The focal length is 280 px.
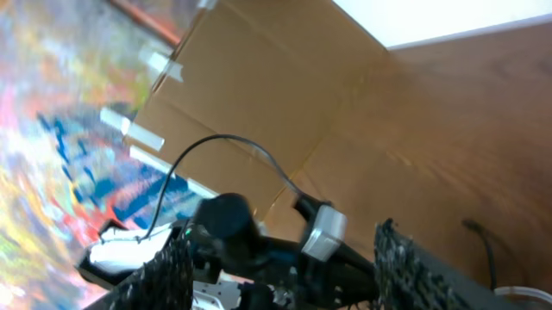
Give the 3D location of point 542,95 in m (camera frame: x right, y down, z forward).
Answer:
(0.412, -0.090, 0.426)

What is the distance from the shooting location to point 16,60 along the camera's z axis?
2.848 ft

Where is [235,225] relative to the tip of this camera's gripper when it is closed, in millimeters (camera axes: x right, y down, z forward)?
(-40, 41, 200)

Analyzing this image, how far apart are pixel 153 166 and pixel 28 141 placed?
40.4 cm

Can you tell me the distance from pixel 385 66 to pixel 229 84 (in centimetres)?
53.3

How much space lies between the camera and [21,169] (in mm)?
947

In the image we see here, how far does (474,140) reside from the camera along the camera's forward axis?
484mm

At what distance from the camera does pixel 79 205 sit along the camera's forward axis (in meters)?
1.003

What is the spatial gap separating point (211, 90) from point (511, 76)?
0.799 m

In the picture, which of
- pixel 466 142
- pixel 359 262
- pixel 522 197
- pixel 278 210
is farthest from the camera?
pixel 278 210

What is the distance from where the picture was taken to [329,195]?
794 mm

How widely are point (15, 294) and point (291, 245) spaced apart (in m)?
1.308

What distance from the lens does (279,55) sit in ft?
3.187

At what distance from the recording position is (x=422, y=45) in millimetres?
808

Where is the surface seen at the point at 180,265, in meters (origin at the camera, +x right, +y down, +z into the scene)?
(-0.030, 0.036, 0.090)

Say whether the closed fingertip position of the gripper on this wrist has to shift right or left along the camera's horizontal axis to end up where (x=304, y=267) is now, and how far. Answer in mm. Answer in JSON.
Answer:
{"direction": "right", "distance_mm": 34}

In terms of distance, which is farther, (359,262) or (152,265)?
(359,262)

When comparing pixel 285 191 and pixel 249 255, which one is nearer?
pixel 249 255

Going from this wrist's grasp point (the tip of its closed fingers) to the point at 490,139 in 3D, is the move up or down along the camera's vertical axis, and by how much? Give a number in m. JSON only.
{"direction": "up", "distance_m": 0.058}

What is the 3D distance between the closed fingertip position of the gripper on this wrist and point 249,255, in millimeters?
240

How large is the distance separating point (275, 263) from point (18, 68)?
1052mm

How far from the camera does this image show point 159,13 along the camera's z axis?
88.1cm

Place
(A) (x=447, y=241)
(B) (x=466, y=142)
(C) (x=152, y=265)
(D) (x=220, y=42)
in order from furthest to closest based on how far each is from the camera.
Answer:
(D) (x=220, y=42), (B) (x=466, y=142), (A) (x=447, y=241), (C) (x=152, y=265)

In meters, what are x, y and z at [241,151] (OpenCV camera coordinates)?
(-0.118, -0.007, 1.048)

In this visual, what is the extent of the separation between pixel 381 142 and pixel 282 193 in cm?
49.0

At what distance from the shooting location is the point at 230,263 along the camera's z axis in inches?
12.52

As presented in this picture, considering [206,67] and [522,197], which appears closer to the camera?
[522,197]
